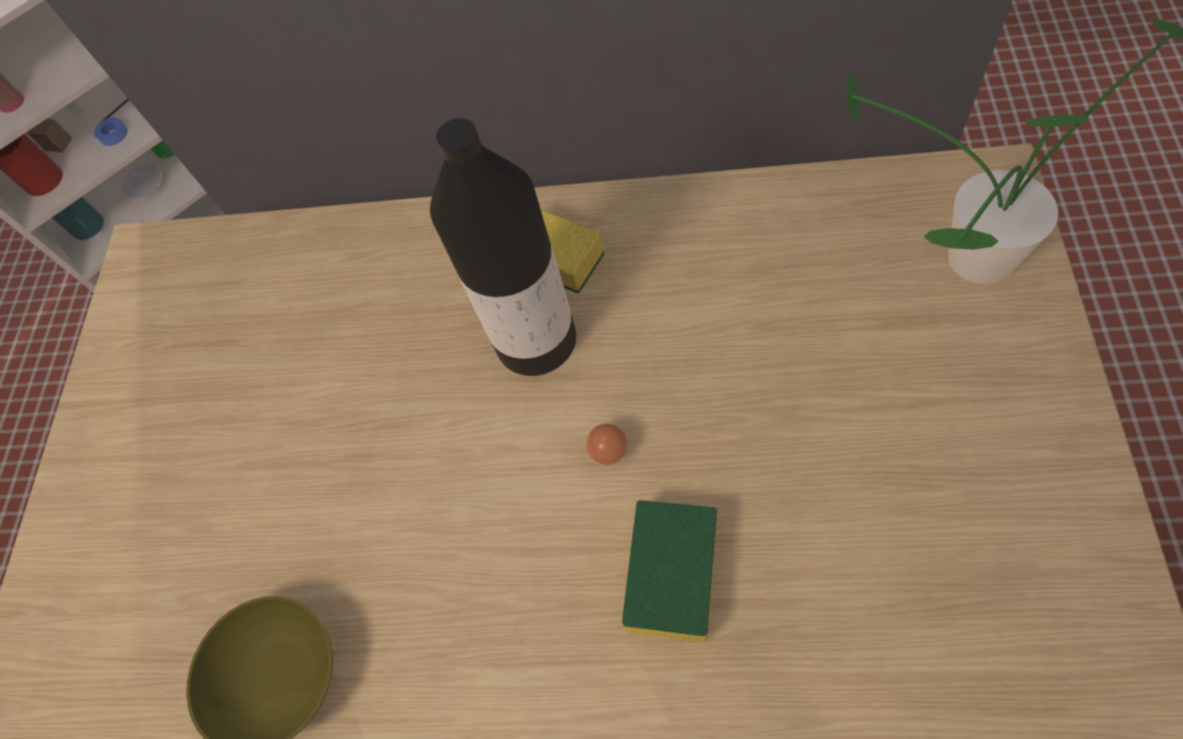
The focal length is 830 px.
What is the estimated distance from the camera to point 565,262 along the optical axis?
2.874ft

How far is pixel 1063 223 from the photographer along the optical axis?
1770 millimetres

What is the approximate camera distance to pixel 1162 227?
1735 millimetres

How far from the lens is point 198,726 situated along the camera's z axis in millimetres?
709

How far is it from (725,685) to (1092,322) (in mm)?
1349

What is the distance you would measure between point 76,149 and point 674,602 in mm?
1676

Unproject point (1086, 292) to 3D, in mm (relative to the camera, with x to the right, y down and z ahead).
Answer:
(1004, -157, 1691)

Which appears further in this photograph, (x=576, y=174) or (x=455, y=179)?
(x=576, y=174)

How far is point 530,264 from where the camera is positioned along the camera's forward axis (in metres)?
0.707

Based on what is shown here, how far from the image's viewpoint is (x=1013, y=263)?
0.804 m

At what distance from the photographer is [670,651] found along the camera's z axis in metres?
0.724

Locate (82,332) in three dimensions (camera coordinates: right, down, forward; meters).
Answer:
(-0.590, -0.043, 0.967)

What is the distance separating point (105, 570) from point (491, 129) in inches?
27.96

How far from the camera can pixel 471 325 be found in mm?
902

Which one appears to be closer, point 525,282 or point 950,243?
point 950,243

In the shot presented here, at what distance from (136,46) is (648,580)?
89.0 centimetres

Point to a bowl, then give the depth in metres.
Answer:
(260,672), 0.758 metres

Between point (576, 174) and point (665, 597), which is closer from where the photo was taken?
point (665, 597)

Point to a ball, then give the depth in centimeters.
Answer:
(606,443), 77.8 centimeters
